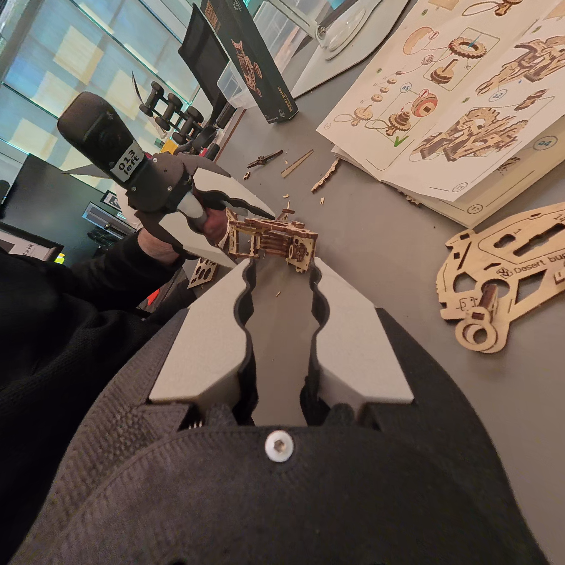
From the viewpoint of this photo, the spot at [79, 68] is 361.6 centimetres away.
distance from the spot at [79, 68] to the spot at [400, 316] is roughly 573.4 centimetres
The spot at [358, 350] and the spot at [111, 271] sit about 40.8 centimetres from each other.
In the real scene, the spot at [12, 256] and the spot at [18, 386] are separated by 20.5 centimetres, point to point.
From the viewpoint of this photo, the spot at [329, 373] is 6.9 centimetres away.
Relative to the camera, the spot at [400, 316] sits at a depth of 13.6 centimetres.
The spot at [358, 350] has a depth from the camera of 7.6 centimetres.
